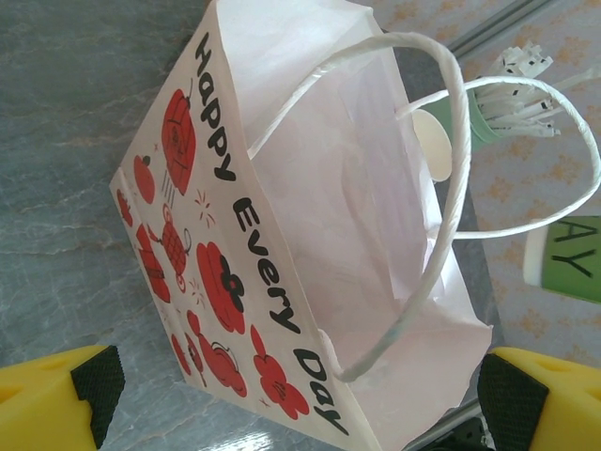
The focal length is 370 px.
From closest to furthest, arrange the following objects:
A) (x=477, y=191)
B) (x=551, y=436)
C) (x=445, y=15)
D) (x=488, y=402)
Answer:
1. (x=551, y=436)
2. (x=488, y=402)
3. (x=445, y=15)
4. (x=477, y=191)

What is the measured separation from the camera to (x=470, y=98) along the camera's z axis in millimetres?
538

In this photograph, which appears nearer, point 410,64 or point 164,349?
point 164,349

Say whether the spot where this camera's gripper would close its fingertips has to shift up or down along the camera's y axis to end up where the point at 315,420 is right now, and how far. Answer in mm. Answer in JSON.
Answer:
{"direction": "down", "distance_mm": 59}

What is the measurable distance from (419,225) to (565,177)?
0.662 meters

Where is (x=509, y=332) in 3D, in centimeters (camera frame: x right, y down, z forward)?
(45.6, 22.6, 78.3)

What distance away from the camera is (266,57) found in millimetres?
208

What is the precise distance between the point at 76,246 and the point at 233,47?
24.6cm

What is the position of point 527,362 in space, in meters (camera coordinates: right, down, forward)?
(0.050, 0.029, 0.079)

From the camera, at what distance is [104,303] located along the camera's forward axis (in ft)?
1.098

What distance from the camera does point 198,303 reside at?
254mm

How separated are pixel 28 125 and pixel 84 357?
33.9 cm

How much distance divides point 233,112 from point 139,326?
270 millimetres

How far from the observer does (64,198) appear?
33.4 cm

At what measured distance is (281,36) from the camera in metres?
0.204

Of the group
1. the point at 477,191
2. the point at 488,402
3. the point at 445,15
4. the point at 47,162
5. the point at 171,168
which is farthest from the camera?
the point at 477,191

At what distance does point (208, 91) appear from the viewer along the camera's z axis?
165 mm

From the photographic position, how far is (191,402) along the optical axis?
359 millimetres

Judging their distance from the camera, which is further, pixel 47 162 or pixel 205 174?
pixel 47 162

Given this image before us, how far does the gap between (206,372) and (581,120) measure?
0.994 feet

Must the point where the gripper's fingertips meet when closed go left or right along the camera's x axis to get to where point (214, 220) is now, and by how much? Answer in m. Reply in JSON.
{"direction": "left", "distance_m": 0.043}

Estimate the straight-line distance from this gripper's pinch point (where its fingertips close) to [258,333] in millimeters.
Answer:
103

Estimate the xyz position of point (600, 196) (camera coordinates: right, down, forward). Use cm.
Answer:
(54.8, -5.3, 65.8)

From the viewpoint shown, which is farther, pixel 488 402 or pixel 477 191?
pixel 477 191

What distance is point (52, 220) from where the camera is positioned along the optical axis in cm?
32.5

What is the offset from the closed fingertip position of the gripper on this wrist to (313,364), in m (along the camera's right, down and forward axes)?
(0.006, 0.025, 0.067)

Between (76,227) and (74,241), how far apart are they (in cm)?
1.3
